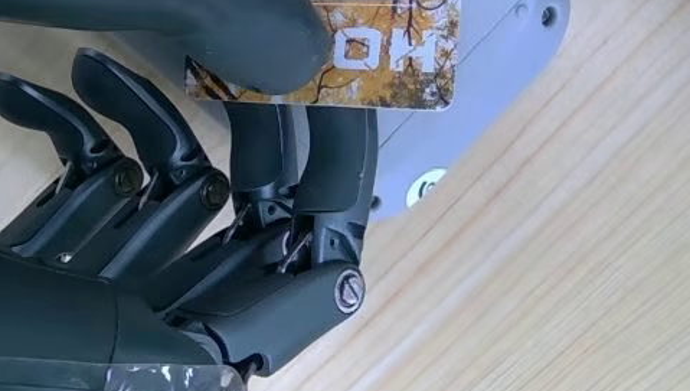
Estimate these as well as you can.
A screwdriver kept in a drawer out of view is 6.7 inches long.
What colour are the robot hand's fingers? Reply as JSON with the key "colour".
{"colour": "black"}
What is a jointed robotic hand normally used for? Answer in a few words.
gripping and handling objects
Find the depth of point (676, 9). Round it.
Depth: 0.20 m.
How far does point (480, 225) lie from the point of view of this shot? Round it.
Its depth is about 0.21 m.
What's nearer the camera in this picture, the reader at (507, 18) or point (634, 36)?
Closer: the reader at (507, 18)
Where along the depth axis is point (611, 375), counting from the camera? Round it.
It's 0.24 m away.
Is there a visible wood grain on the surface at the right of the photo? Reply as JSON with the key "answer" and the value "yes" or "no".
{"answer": "yes"}
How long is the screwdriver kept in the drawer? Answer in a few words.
6.7 inches
